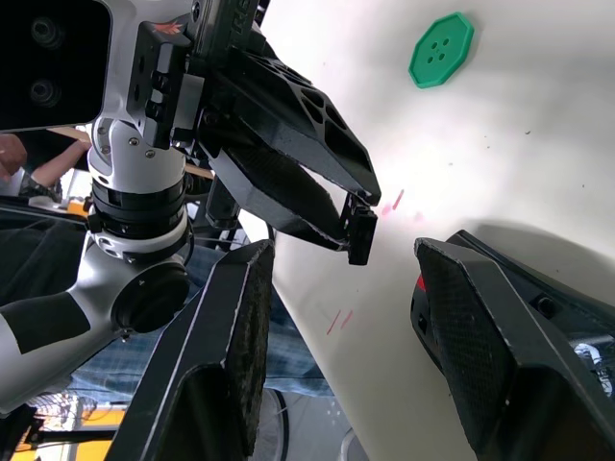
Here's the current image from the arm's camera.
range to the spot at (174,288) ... 12 in.
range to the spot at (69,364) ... 11 in.
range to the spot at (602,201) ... 6 in.
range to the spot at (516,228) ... 7 in.
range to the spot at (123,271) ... 11 in.
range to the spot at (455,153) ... 8 in.
